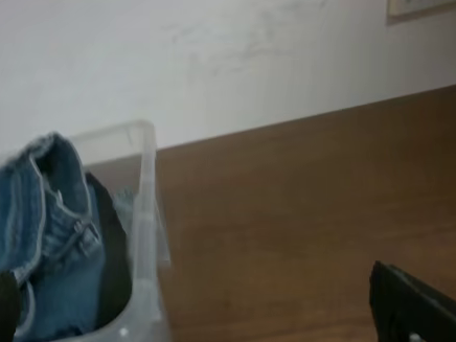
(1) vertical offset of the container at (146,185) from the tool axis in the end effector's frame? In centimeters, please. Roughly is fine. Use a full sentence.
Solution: The up/down move of the end effector in its own frame that lines it up with the container at (146,185) is 5 cm down.
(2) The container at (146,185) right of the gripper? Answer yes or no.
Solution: no
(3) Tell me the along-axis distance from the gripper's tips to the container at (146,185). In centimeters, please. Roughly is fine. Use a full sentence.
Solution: Along the gripper's pointing direction, the container at (146,185) lies ahead of the fingertips by 15 cm.
